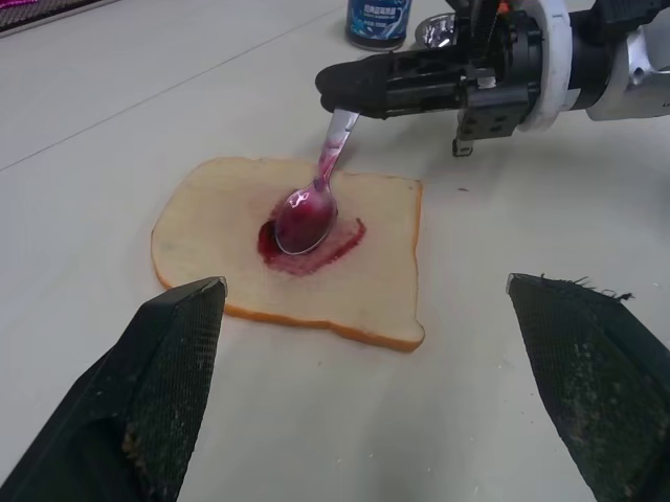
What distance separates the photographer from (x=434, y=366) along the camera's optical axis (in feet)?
0.607

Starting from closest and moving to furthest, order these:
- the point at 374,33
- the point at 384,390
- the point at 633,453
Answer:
the point at 633,453 → the point at 384,390 → the point at 374,33

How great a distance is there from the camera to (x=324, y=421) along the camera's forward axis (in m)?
0.166

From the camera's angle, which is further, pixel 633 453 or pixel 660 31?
pixel 660 31

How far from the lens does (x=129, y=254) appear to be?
211 millimetres

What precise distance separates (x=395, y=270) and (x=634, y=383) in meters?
0.150

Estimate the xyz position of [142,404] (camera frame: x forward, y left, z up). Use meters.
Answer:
(0.060, 0.028, -0.022)

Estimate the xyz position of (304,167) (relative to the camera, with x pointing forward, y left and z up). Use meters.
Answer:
(0.254, 0.018, 0.053)

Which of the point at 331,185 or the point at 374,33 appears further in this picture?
the point at 374,33

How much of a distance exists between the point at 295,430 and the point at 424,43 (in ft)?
1.144

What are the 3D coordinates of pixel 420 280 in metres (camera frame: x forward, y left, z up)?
(0.215, -0.045, -0.014)

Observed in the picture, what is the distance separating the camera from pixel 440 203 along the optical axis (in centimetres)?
25.2

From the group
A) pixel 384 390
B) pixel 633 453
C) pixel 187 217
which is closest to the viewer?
pixel 633 453

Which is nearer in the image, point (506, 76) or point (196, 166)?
point (506, 76)

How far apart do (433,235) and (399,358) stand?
8.1 cm

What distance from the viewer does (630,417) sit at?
0.062m

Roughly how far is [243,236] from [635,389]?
182 mm

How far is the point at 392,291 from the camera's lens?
20.2cm

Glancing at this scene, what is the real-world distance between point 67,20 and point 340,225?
34.8cm

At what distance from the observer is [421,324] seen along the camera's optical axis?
194 millimetres

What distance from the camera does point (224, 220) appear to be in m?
0.222

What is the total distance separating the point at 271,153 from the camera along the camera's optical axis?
0.269 m

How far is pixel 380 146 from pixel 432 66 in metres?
0.081
